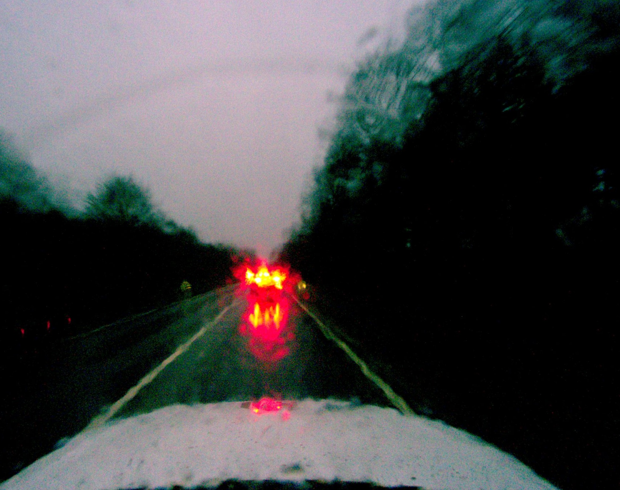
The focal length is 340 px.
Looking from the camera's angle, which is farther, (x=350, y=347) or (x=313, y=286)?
(x=313, y=286)

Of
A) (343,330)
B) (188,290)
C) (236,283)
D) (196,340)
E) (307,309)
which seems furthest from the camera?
(188,290)

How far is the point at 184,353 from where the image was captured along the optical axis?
6548 mm

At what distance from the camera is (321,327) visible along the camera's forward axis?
31.6 ft

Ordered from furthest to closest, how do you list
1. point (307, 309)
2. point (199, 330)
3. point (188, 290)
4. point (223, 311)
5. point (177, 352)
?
point (188, 290), point (307, 309), point (223, 311), point (199, 330), point (177, 352)

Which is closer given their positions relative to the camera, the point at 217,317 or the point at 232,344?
the point at 232,344

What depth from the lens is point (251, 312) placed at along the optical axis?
2069 cm

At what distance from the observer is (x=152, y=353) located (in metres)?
5.93

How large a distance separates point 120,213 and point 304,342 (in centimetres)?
2778

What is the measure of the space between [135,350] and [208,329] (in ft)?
9.96

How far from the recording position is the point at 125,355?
5.70 metres

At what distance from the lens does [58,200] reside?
1961 cm

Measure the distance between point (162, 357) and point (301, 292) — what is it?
18678 millimetres

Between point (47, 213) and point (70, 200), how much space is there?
5.22 ft

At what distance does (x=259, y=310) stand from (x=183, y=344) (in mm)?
14053

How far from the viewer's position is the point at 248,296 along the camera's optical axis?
2087cm

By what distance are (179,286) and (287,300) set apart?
8093mm

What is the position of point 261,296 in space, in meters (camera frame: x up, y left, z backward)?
(-3.19, 3.00, -20.93)

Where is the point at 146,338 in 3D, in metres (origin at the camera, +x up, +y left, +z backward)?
(-1.80, 3.17, -6.25)

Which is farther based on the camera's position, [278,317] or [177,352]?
[278,317]

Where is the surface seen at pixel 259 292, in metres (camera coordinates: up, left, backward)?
(-2.95, 3.10, -20.98)

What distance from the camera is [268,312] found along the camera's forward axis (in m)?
20.8

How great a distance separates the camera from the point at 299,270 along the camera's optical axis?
24.3 metres
